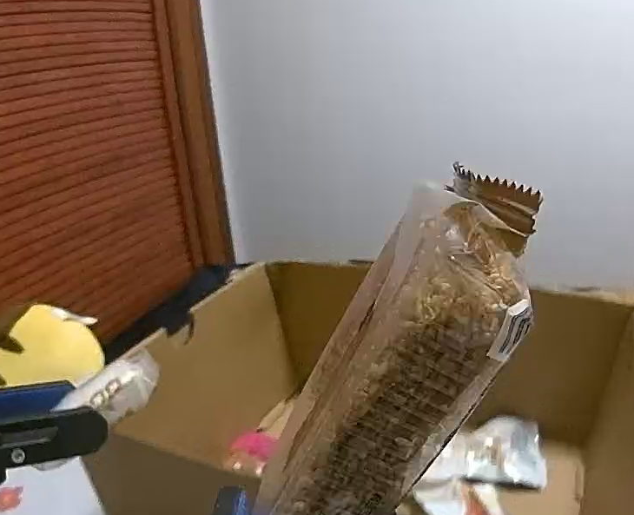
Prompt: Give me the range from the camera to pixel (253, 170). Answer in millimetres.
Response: 2357 millimetres

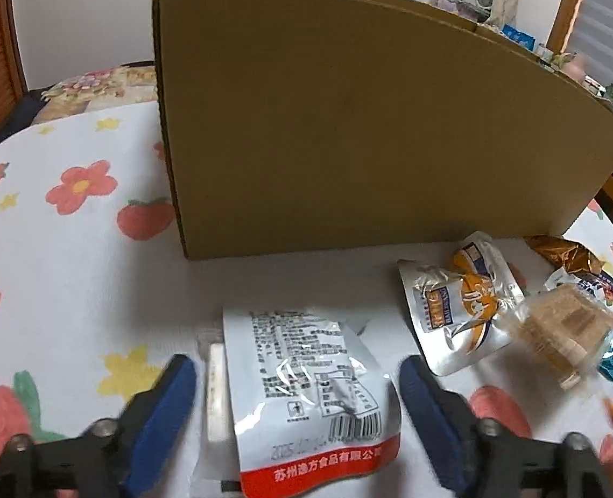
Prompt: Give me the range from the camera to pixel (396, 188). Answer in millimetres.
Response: 144 millimetres

